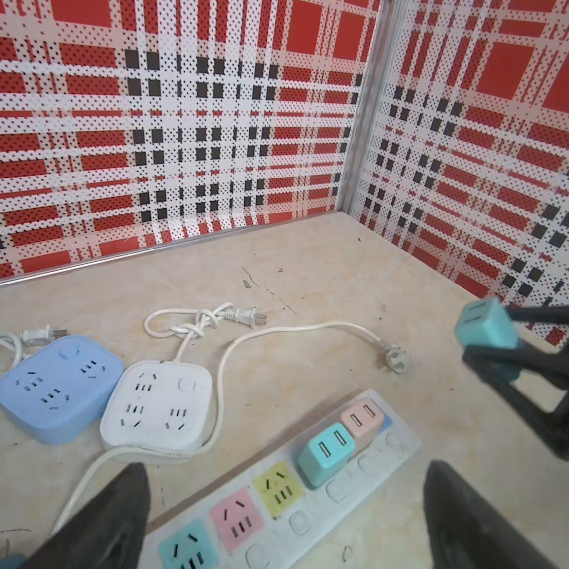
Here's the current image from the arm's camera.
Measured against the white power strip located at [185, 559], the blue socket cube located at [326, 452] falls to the right in the image.
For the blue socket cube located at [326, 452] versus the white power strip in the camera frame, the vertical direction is up.
